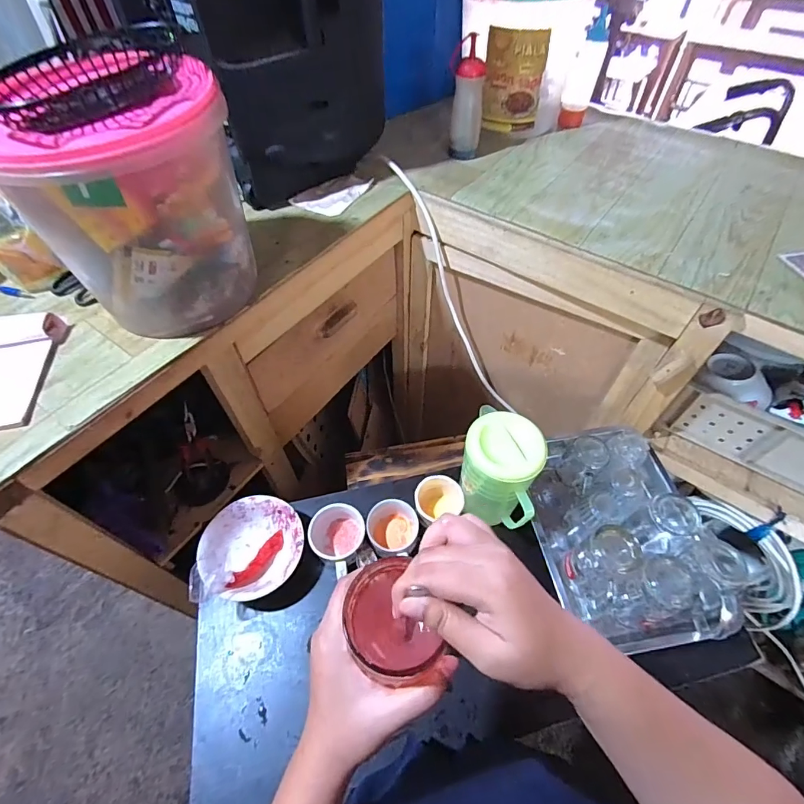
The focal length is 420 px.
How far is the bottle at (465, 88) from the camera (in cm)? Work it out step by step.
Endpoints: (473, 32), (462, 159)
Physical size ~ 24.3 cm
Size in pixels = sqrt((473 - 462)**2 + (159 - 32)**2) = 127 px
Depth = focal length * physical size / size in pixels = 420 * 24.3 / 127 = 80.4 cm
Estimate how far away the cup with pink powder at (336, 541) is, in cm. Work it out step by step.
Endpoints: (337, 503), (337, 580)
Physical size ~ 12.5 cm
Size in pixels = 580 - 503 = 77 px
Depth = focal length * physical size / size in pixels = 420 * 12.5 / 77 = 68.2 cm
